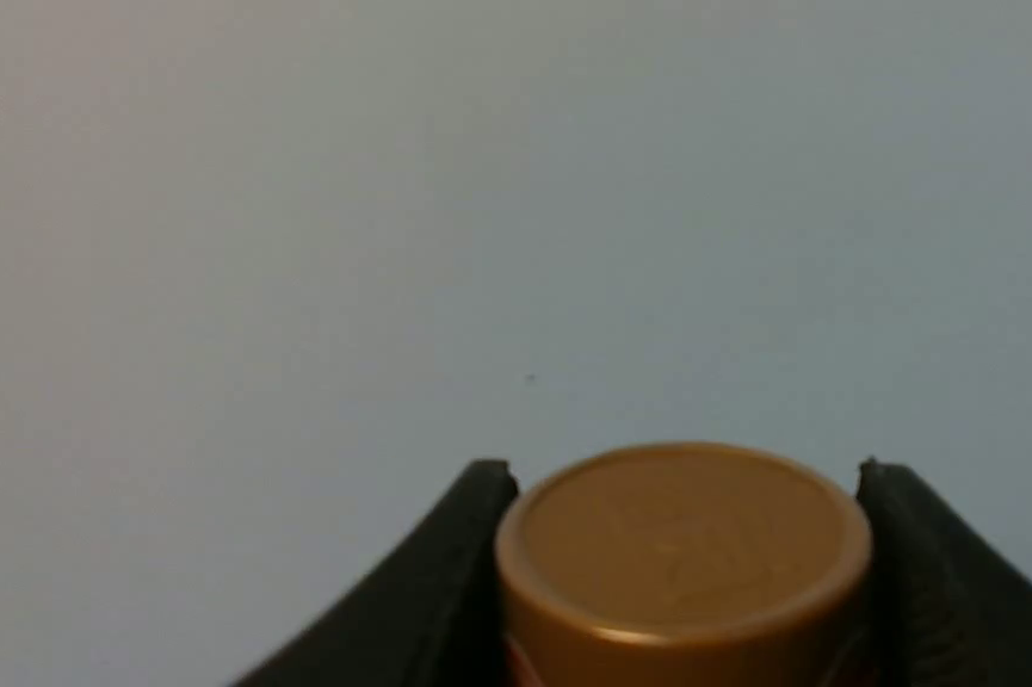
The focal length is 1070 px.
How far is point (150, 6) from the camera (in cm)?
28.3
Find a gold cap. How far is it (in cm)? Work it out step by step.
Location: (681, 554)
Edges: (498, 564), (869, 564)
Apparent span = 869 − 498 = 371 px
True span ≈ 3.2 cm
Depth = focal length × true span ÷ apparent span = 1070 × 3.2 ÷ 371 = 9.2 cm
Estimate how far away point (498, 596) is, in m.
0.095
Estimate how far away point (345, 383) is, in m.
0.319
